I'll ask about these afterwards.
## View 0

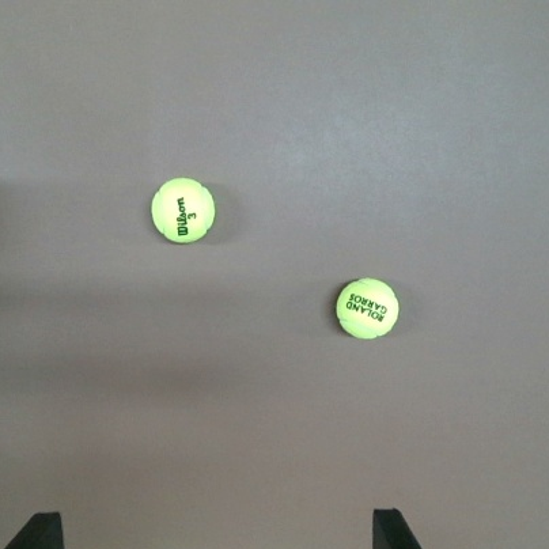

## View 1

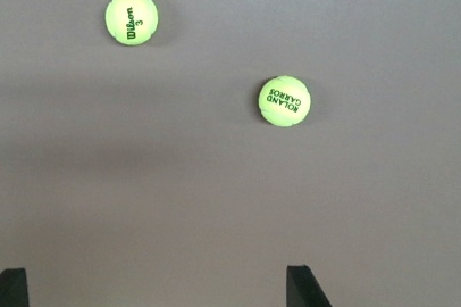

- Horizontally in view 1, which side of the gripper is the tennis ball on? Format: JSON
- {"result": "left"}
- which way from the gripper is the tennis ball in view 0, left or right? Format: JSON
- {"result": "left"}
